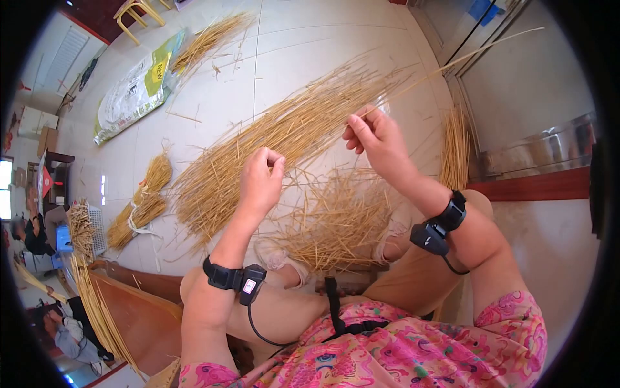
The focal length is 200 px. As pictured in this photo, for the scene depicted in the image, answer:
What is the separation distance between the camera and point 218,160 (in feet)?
2.393

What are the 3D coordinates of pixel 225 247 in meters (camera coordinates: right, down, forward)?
(-0.113, 0.086, 0.269)

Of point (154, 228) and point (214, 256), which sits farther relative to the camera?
point (154, 228)

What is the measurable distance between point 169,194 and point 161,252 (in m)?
0.296

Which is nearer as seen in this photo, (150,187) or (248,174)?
(248,174)

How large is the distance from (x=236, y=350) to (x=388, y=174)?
82.3 centimetres

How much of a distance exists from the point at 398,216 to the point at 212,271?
614mm

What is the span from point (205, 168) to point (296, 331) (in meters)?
0.673

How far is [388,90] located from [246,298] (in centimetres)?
85.2

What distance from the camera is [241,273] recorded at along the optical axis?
0.282 meters

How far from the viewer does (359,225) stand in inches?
26.20

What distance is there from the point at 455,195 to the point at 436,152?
576 millimetres

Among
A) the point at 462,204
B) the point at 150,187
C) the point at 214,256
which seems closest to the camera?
the point at 462,204

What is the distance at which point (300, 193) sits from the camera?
28.22 inches

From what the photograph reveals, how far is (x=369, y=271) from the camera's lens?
0.661 metres

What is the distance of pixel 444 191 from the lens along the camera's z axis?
0.225 m

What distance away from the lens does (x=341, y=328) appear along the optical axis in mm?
298

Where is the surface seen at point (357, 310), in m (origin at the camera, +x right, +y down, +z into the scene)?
(0.112, 0.252, 0.345)

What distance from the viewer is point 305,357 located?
0.688ft

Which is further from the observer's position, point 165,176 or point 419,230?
point 165,176

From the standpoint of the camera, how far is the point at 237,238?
27.5cm

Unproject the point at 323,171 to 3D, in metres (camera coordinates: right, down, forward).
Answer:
(0.075, -0.062, 0.712)

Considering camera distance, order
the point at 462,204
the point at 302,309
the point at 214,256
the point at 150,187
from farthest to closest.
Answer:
1. the point at 150,187
2. the point at 302,309
3. the point at 214,256
4. the point at 462,204
